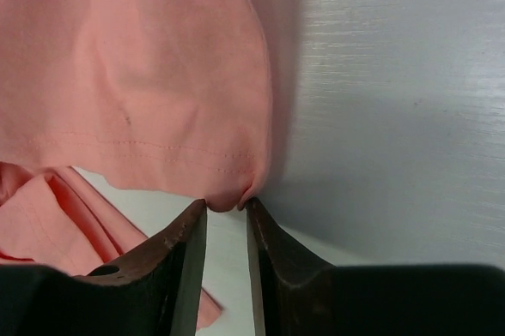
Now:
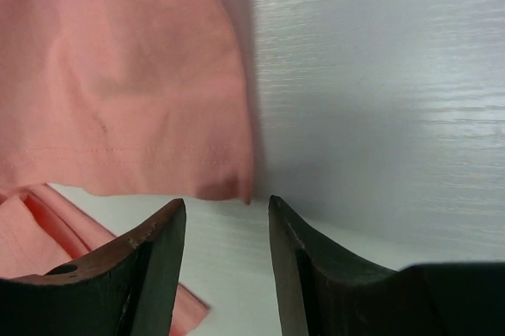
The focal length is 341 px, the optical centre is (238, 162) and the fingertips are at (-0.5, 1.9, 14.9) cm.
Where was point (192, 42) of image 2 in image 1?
[224, 47]
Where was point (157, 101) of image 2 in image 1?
[183, 100]
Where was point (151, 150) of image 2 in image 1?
[174, 148]
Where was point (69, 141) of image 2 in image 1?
[93, 128]
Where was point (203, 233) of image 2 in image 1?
[219, 236]
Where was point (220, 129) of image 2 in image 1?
[243, 136]
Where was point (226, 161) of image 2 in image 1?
[245, 169]
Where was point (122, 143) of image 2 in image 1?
[145, 137]
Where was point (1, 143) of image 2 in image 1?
[27, 124]
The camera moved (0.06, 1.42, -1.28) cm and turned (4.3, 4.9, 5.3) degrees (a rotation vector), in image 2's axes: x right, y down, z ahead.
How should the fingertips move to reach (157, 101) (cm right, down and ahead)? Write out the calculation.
Match in image 1: (183, 100)
Lens distortion: small
Without the rotation = (183, 100) rotated by (-4.3, -4.9, -5.3) degrees = (149, 132)
Parallax in y = 132 - 101 = 31 px
Pixels from centre = 132 - 162 = -30 px
Depth = (focal length * move down - pixels from centre * move ahead) / parallax = (341 * 1.42 - (-30) * (-1.28)) / 31 = (484.22 - 38.4) / 31 = 445.82 / 31 = 14.4 cm
Right of the camera = (x - centre x) * depth / focal length = (157 - 238) * 14.4 / 341 = -3.4 cm
Down from the camera = (y - centre y) * depth / focal length = (101 - 162) * 14.4 / 341 = -2.6 cm
From the fingertips = (right, down, depth) - fingertips = (-3.4, -2.6, 14.4) - (-0.5, 1.9, 14.9) = (-2.9, -4.5, -0.5) cm
Between the fingers? no
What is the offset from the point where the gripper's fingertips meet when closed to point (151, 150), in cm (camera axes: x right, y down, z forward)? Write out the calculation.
Match in image 1: (174, 148)
Lens distortion: small
Without the rotation = (174, 148) rotated by (-4.3, -4.9, -5.3) degrees = (143, 181)
Parallax in y = 181 - 150 = 31 px
Pixels from centre = 181 - 162 = 19 px
Depth = (focal length * move down - pixels from centre * move ahead) / parallax = (341 * 1.42 - 19 * (-1.28)) / 31 = (484.22 - (-24.32)) / 31 = 508.54 / 31 = 16.4 cm
Right of the camera = (x - centre x) * depth / focal length = (151 - 238) * 16.4 / 341 = -4.2 cm
Down from the camera = (y - centre y) * depth / focal length = (150 - 162) * 16.4 / 341 = -0.6 cm
From the fingertips = (right, down, depth) - fingertips = (-4.2, -0.6, 16.4) - (-0.5, 1.9, 14.9) = (-3.7, -2.5, 1.5) cm
Between the fingers? no
